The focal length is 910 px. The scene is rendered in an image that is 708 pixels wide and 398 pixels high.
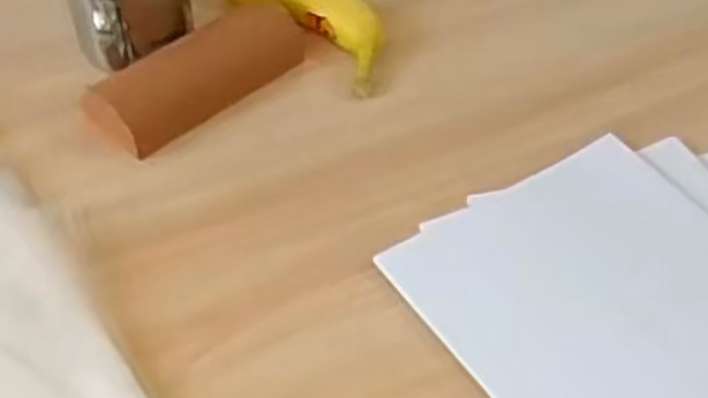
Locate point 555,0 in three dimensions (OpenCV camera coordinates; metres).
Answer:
(0.163, -0.160, 0.743)

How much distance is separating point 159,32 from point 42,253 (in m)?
0.198

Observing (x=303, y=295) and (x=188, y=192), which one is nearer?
(x=303, y=295)

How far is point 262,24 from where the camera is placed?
666 mm

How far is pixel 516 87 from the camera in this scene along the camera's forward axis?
2.213 feet

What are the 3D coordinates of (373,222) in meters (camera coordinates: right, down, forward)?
(0.012, 0.015, 0.578)

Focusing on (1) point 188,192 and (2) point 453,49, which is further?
(2) point 453,49

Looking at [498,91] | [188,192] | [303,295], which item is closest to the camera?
[303,295]

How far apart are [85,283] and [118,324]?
3.7 cm

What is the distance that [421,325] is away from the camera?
522mm

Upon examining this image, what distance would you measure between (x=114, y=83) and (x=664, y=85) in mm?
399

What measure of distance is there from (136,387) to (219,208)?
0.476ft

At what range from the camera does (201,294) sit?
0.538 m

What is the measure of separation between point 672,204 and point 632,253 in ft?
0.129

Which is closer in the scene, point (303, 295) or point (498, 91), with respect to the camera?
point (303, 295)

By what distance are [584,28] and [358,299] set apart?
0.322 metres

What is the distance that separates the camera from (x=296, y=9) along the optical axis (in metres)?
0.691

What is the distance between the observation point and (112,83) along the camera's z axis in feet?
2.037

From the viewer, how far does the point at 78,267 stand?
54.3cm

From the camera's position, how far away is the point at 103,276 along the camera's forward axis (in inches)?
21.31

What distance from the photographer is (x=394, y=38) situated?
695 millimetres

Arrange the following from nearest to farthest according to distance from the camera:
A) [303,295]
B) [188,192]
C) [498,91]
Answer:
[303,295], [188,192], [498,91]

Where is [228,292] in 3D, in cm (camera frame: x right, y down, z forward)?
(-7.5, 5.6, 54.1)
